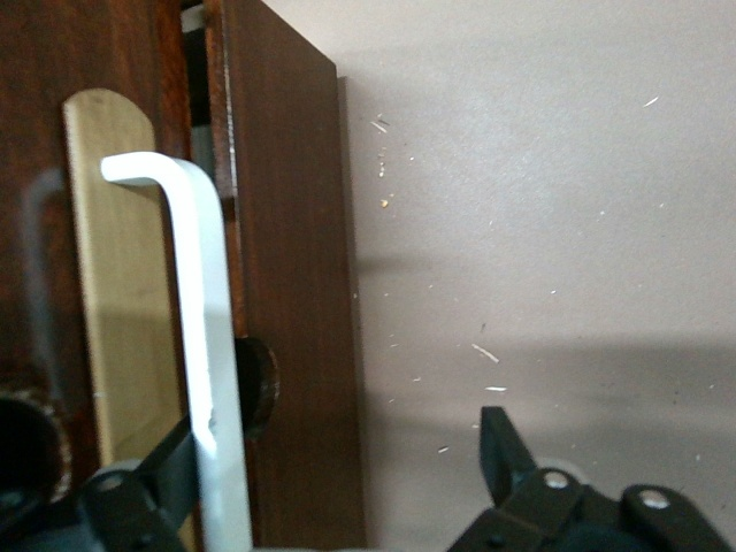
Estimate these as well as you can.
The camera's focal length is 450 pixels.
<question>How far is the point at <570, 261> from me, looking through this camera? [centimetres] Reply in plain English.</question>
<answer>About 23.2 centimeters.</answer>
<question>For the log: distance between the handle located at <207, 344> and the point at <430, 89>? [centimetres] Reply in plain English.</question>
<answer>I'd say 19.6 centimeters.</answer>
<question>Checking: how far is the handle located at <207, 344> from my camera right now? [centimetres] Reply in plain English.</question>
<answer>12.6 centimeters.</answer>
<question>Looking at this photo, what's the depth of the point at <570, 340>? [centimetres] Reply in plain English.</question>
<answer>That's 23.5 centimeters.</answer>
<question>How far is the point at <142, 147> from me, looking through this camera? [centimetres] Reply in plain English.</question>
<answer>It's about 14.4 centimeters away.</answer>
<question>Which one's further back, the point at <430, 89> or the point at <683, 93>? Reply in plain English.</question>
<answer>The more distant is the point at <430, 89>.</answer>
